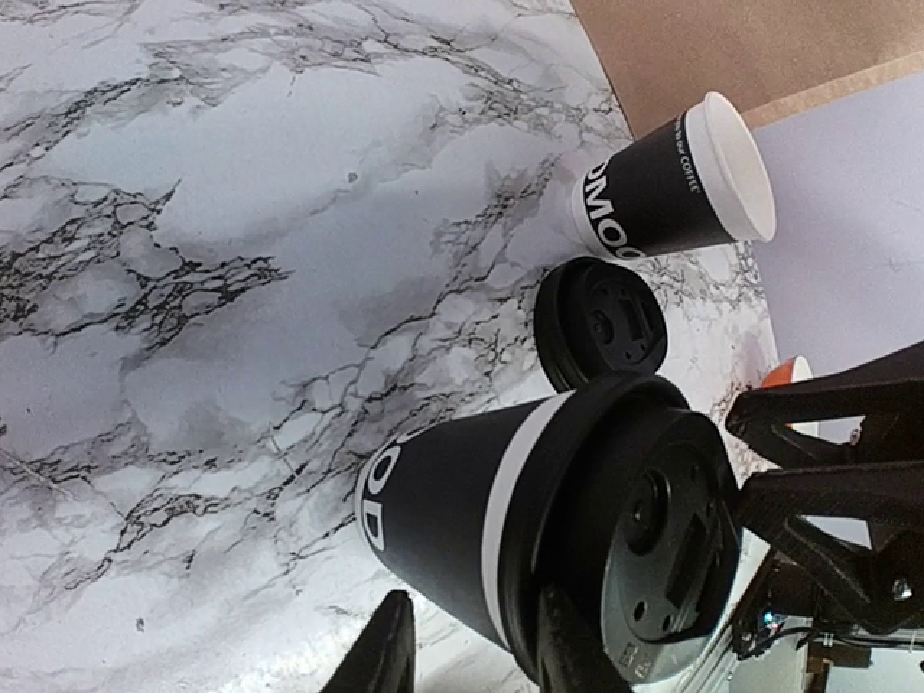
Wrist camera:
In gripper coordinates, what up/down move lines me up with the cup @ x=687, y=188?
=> Up by 72 millimetres
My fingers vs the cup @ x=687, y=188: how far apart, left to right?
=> Right by 111 millimetres
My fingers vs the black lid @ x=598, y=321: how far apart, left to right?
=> Right by 67 millimetres
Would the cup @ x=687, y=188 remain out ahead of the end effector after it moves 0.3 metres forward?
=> No
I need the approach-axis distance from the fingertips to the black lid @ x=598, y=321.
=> About 180 millimetres
